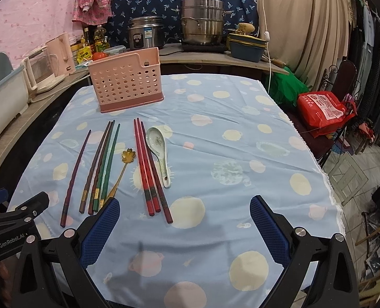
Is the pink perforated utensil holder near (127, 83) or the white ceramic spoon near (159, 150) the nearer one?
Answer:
white ceramic spoon
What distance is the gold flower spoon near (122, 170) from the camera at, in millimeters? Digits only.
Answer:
256
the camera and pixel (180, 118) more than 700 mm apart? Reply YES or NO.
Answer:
NO.
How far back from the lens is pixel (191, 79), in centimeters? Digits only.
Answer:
54.0
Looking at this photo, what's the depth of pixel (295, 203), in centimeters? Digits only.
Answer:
20.7
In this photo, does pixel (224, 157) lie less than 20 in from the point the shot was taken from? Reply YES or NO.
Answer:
YES.
